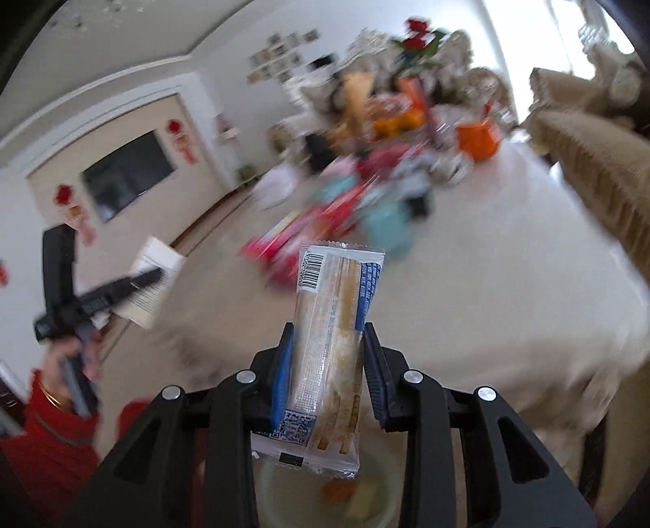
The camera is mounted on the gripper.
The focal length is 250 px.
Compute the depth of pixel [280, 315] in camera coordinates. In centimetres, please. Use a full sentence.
In this image, the depth of pixel [280, 315] is roughly 27.3 cm.
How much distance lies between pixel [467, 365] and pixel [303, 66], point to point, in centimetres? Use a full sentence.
Taking depth into account, pixel [467, 365] and pixel [303, 66] are 328.3 cm apart.
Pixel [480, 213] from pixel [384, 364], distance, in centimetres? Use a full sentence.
A string stretched from pixel [480, 213] to pixel [384, 364] would measure 28.1 cm.
